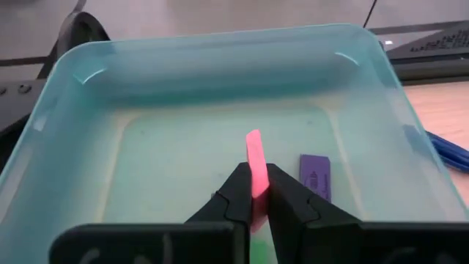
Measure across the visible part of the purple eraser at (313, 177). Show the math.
Physical size ≈ 1.9 cm
Opposite edges: (300, 178), (330, 177)
Size in the image = √((330 − 300)² + (178 − 177)²) = 30 px
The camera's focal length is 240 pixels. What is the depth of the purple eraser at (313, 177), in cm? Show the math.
Depth = focal length × physical size / size in the image = 240 × 1.9 / 30 = 15.2 cm
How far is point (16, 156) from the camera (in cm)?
11.7
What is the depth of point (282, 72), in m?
0.177
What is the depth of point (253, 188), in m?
0.087
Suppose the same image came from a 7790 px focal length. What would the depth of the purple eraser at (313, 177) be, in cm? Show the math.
Depth = focal length × physical size / size in the image = 7790 × 1.9 / 30 = 493.4 cm
